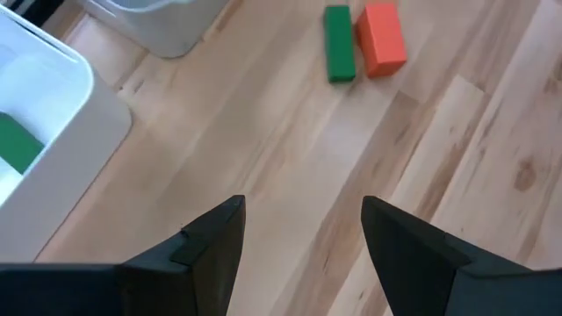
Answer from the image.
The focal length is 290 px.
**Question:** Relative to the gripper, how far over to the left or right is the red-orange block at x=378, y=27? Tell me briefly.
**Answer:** I'd say 3.0 inches right.

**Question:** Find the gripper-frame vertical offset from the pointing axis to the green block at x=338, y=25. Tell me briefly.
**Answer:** Shift 3.3 inches up.

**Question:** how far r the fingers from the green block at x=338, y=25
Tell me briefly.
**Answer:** The fingertips are 8.8 inches from the green block at x=338, y=25.

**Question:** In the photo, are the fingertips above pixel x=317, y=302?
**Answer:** Yes.

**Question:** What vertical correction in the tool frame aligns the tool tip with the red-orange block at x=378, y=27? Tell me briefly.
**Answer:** The red-orange block at x=378, y=27 is 3.2 inches up.

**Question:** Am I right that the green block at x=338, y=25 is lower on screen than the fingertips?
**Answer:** No.

